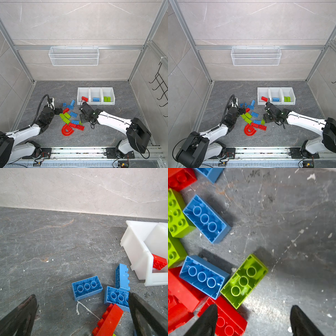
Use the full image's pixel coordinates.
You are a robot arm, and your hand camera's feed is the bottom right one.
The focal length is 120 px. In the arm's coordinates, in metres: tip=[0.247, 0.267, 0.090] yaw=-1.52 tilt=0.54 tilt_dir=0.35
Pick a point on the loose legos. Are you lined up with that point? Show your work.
Loose legos: at (202, 276)
Going straight down, the gripper lands at: (263, 282)
Offset right in the picture ≈ -0.086 m
Offset up in the picture ≈ 0.009 m
Picture right, in the arm's axes = (cos(yaw), sin(yaw)) = (cos(-1.52), sin(-1.52)) = (0.051, -0.999)
Picture up, in the arm's axes = (-sin(yaw), cos(yaw)) = (0.999, 0.051)
Move = offset right × picture right + offset up × picture up = -0.086 × (0.051, -0.999) + 0.009 × (0.999, 0.051) = (0.005, 0.086) m
Target = tip + move = (0.247, 0.267) + (0.005, 0.086) = (0.252, 0.353) m
Distance to move = √(0.005² + 0.086²) = 0.086 m
Lined up (within 0.02 m)? 0.086 ≥ 0.02, so no
